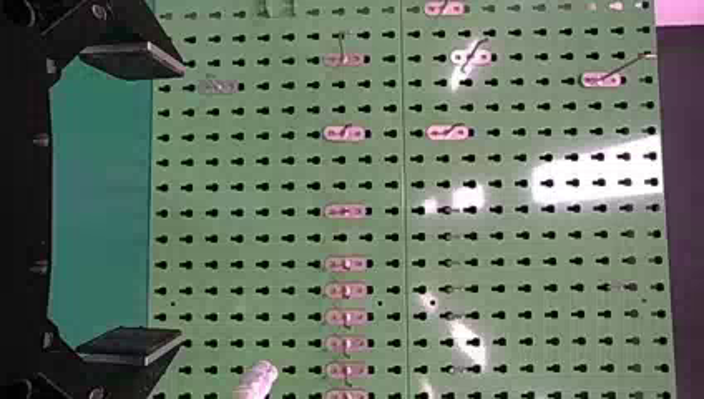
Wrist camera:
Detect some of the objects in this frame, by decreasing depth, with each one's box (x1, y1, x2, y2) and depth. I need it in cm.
pink hook plate: [324, 53, 367, 66]; 70.7 cm
pink hook plate: [324, 125, 367, 141]; 69.4 cm
pink hook plate: [427, 125, 473, 141]; 69.2 cm
pink hook plate: [581, 71, 623, 88]; 69.1 cm
green perforated pegboard: [149, 0, 674, 399]; 68.9 cm
pink hook plate: [325, 256, 369, 273]; 68.3 cm
pink hook plate: [325, 308, 369, 328]; 67.9 cm
pink hook plate: [325, 281, 367, 299]; 67.9 cm
pink hook plate: [325, 336, 370, 354]; 67.5 cm
pink hook plate: [325, 361, 369, 379]; 67.1 cm

